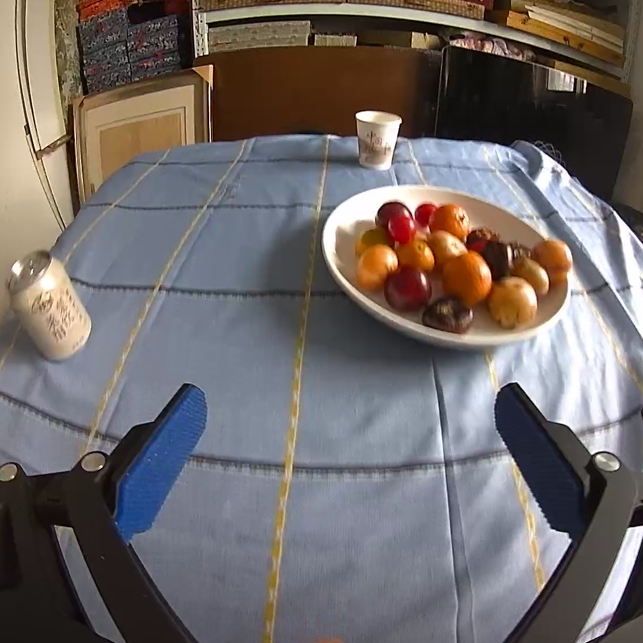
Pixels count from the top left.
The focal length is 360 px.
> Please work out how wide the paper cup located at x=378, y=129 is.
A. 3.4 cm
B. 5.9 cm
B
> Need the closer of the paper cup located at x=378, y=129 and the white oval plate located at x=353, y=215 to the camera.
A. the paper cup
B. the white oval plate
B
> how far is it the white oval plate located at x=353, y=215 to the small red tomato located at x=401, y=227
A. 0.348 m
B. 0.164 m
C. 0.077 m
C
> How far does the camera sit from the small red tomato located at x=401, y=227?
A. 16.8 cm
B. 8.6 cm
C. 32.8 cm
C
